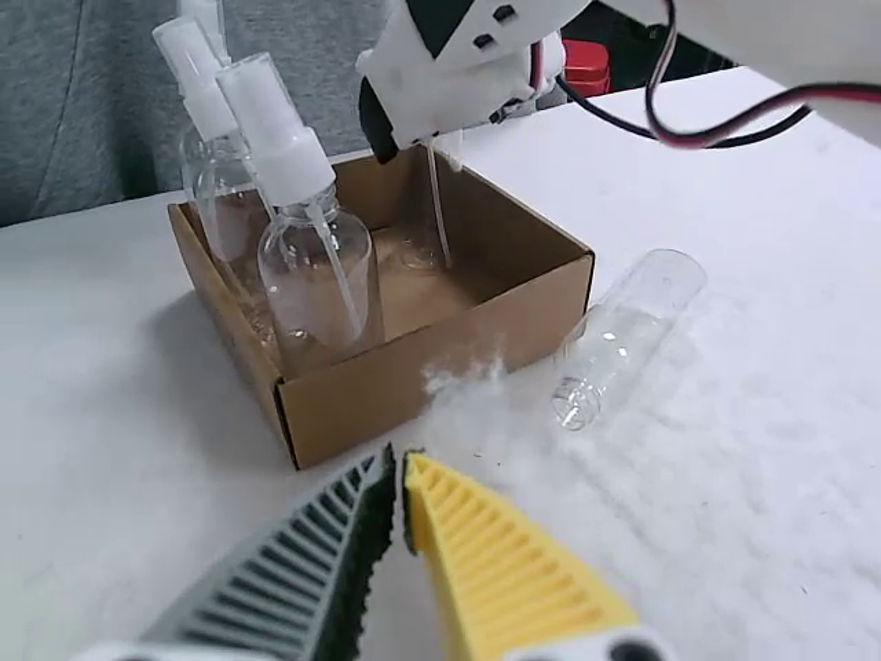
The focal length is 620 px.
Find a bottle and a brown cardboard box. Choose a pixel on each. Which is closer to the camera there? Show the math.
Bottle: at (317, 255), depth ≈ 20.8 cm
Brown cardboard box: at (512, 296), depth ≈ 26.1 cm
Depths: 20.8 < 26.1
Answer: bottle
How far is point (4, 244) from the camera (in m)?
0.393
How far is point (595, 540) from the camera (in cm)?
22.9
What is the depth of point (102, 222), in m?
0.412
